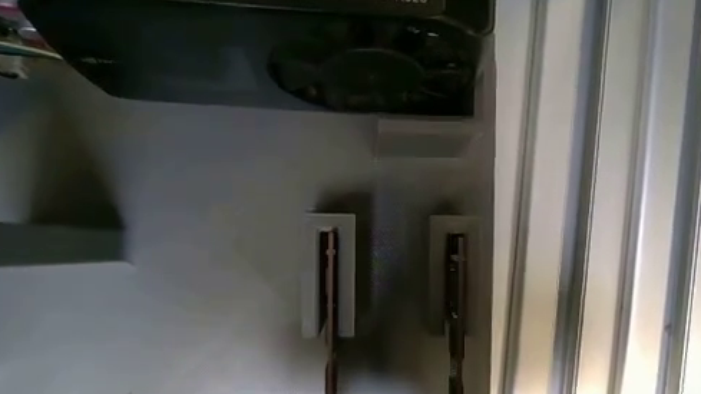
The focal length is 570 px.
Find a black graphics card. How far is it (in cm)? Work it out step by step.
Position in the image: (258, 29)
Edges: (22, 8), (482, 48)
Apparent span = √((482 - 22)² + (48 - 8)²) = 462 px
Real span ≈ 9.1 cm
Distance = focal length · real span / apparent span = 570 · 9.1 / 462 = 11.2 cm
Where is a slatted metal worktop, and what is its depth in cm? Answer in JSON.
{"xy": [673, 214], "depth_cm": 19.3}
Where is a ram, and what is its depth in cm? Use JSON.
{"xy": [455, 344], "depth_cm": 17.4}
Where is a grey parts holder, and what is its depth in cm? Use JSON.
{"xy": [311, 298], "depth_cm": 16.3}
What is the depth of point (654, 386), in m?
0.196
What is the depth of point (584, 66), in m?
0.187
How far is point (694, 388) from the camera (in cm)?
19.7
